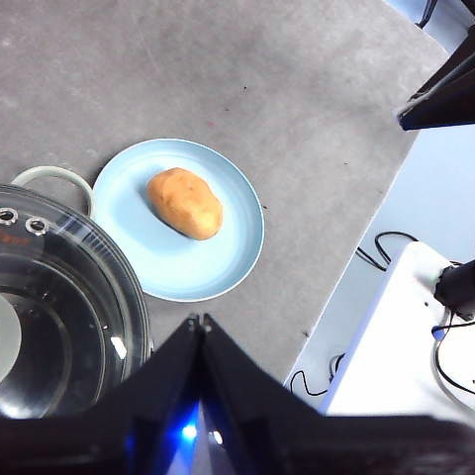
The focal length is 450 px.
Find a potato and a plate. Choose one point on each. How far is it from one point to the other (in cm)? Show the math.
Potato: at (182, 197), depth ≈ 47.9 cm
Plate: at (177, 267), depth ≈ 50.1 cm
Difference in the image plane ≈ 7.7 cm
Depth difference = 50.1 - 47.9 = 2.2 cm
Total distance = √(difference in the image plane² + depth difference²) = √(7.7² + 2.2²) = 8.0 cm
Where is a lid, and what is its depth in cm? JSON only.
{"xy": [10, 307], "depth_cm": 27.8}
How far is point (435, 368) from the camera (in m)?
0.581
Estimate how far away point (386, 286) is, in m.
0.658
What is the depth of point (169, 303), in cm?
49.0
